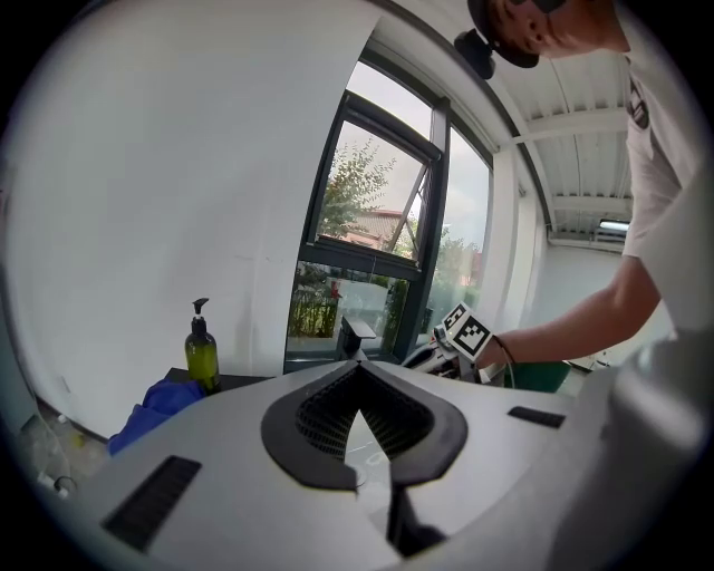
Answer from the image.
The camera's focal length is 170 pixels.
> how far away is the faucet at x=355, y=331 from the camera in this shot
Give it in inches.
Around 12.0 inches.
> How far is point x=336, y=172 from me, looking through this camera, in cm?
Close to 75.6 centimetres.
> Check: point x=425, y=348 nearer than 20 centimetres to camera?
no
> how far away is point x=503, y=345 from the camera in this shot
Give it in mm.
Approximately 249 millimetres.
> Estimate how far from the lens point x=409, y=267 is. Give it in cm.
The camera is 95.0 centimetres from point x=409, y=267.
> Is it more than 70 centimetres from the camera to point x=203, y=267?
no
